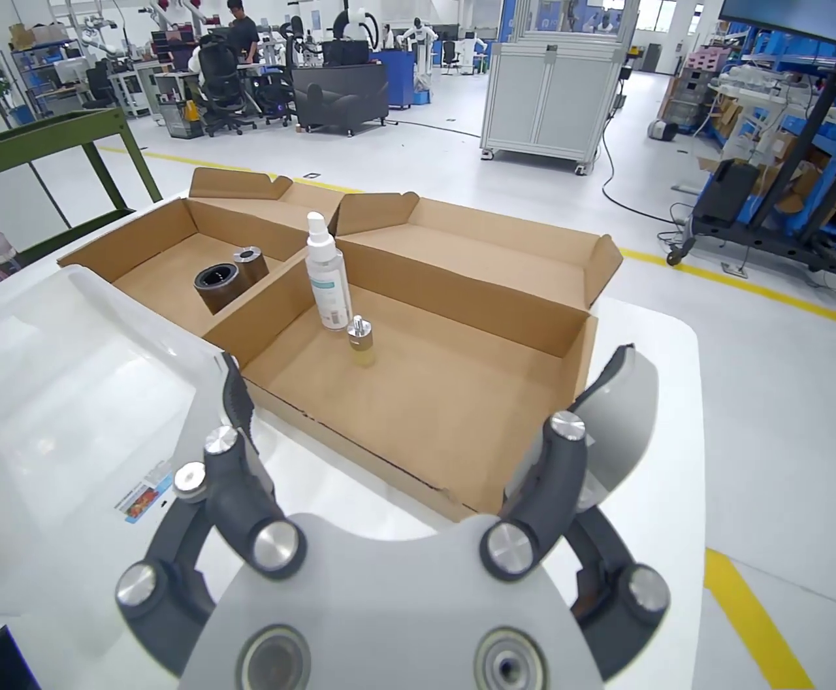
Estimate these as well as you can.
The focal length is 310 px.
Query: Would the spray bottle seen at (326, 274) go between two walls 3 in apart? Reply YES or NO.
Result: YES.
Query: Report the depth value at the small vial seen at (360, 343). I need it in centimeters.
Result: About 32.7 cm.
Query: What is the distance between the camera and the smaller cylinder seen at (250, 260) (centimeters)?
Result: About 36.9 cm.
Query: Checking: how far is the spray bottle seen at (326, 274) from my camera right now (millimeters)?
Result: About 324 mm.
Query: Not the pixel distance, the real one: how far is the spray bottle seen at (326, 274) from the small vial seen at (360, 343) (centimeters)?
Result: About 8.0 cm.
